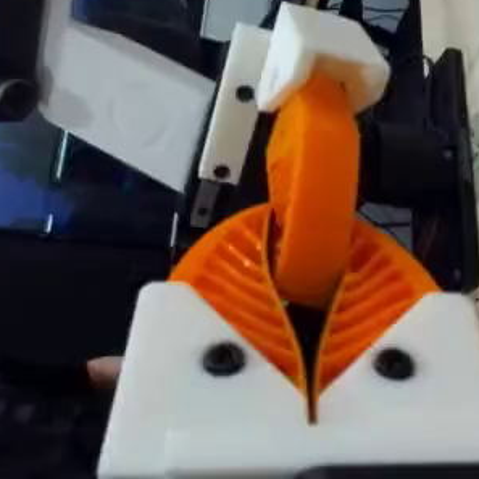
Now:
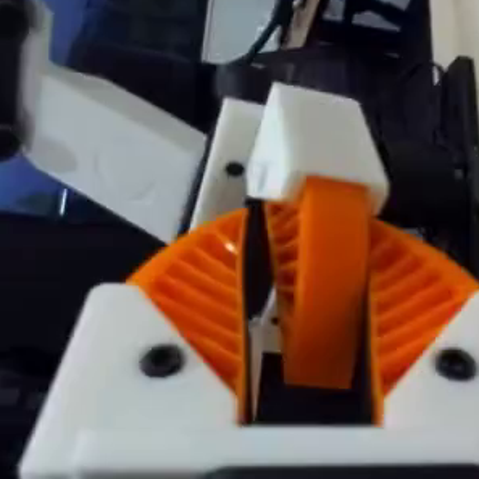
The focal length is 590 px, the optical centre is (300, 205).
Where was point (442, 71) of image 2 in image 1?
[432, 64]
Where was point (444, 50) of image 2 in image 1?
[433, 45]
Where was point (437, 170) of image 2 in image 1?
[428, 148]
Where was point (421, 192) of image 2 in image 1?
[413, 168]
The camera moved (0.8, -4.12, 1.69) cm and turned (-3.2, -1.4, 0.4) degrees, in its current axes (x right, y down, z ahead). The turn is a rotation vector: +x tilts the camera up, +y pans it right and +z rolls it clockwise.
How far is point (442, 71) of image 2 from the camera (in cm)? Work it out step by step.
Same point in image 1: (432, 64)
Lens distortion: small
With the camera's turn undone = (432, 64) rotated by (3.2, 1.4, -0.4) degrees = (448, 27)
Parallax in y = 27 - 71 = -44 px
Pixels from centre = 27 - 205 = -178 px
Depth = (focal length × move down - pixels from centre × move ahead) / parallax = (590 × (-4.12) - (-178) × 1.69) / (-44) = (-2430.8 - (-300.82)) / (-44) = -2129.98 / (-44) = 48.4 cm
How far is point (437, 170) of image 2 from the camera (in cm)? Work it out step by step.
Same point in image 1: (428, 148)
Lens distortion: small
With the camera's turn undone = (428, 148) rotated by (3.2, 1.4, -0.4) degrees = (444, 113)
Parallax in y = 113 - 170 = -57 px
Pixels from centre = 113 - 205 = -92 px
Depth = (focal length × move down - pixels from centre × move ahead) / parallax = (590 × (-4.12) - (-92) × 1.69) / (-57) = (-2430.8 - (-155.48)) / (-57) = -2275.32 / (-57) = 39.9 cm
